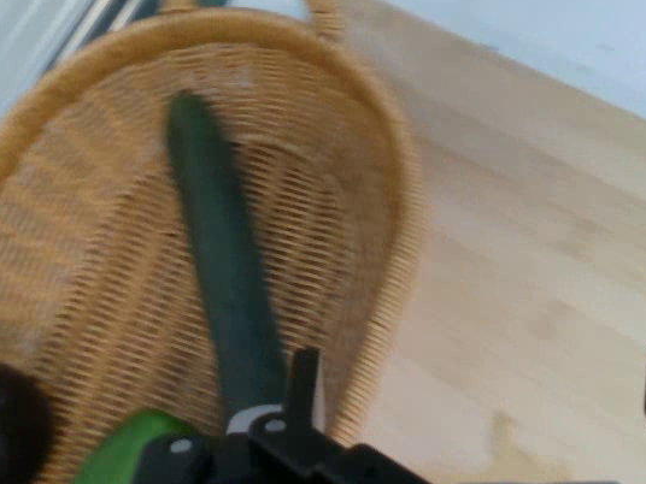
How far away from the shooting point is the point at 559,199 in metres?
0.407

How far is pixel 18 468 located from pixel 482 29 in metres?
0.367

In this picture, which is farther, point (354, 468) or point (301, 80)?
point (301, 80)

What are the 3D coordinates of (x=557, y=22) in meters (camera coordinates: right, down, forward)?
(0.145, -0.136, 0.450)

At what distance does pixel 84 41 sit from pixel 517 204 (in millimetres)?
365

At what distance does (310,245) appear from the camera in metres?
0.424

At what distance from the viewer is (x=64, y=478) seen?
411mm

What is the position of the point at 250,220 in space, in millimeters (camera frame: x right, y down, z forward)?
(-40, -12, 400)

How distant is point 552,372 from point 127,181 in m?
0.283

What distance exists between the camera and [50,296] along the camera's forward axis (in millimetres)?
452

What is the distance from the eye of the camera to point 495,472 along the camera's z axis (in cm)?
36.3

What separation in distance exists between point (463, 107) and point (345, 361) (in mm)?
172

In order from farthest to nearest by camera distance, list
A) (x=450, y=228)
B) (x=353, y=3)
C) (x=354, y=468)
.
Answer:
(x=353, y=3)
(x=450, y=228)
(x=354, y=468)

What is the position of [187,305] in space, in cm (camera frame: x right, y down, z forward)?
(-8.0, 3.7, 43.3)

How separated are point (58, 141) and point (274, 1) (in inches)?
6.81

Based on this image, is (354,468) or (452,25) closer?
(354,468)

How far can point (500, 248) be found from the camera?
0.405m

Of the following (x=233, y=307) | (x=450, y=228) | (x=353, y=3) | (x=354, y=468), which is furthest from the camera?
(x=353, y=3)

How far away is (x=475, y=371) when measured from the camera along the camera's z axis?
38.4 centimetres

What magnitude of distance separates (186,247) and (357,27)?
184 millimetres

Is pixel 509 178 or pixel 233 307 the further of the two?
pixel 509 178

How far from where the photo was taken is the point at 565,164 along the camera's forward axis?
414mm

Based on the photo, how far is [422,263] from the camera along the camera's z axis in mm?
413
